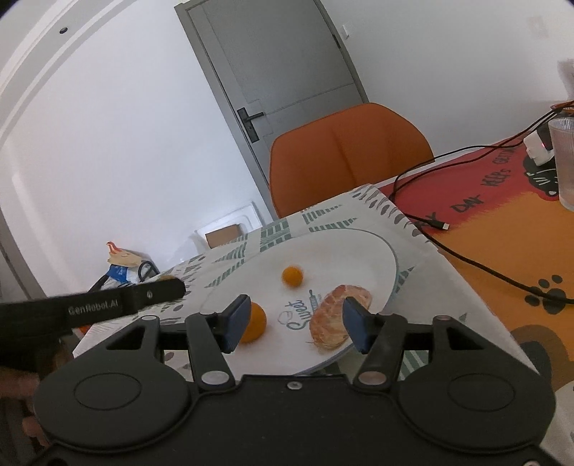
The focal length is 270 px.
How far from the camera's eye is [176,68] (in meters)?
1.389

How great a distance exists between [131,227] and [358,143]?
5.845ft

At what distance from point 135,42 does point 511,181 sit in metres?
2.176

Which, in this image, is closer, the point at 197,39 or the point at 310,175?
the point at 310,175

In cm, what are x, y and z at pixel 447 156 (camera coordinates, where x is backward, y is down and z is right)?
(-51.2, -18.0, 34.0)

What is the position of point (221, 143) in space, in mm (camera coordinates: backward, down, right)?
(-1609, -604, -470)

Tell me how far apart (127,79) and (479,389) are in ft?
7.007

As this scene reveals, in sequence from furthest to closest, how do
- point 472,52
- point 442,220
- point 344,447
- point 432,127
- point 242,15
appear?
point 242,15 > point 432,127 > point 472,52 > point 442,220 > point 344,447

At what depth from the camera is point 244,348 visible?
0.777ft

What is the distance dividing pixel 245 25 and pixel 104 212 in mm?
1708

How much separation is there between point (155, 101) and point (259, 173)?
0.904 metres

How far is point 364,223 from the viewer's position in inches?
14.83

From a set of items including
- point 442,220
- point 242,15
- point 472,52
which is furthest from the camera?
point 242,15

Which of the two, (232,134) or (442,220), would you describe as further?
(232,134)

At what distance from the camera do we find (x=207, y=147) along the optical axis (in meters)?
1.614

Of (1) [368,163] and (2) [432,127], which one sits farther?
(2) [432,127]

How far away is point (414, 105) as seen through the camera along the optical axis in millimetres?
1047

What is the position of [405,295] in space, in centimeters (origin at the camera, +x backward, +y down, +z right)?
(-21.9, 5.1, 9.7)

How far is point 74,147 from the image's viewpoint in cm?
149.4

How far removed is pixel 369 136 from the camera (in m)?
0.735

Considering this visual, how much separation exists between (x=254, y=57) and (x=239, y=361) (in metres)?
1.736

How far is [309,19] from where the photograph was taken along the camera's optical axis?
4.322ft

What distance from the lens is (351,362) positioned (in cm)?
18.6
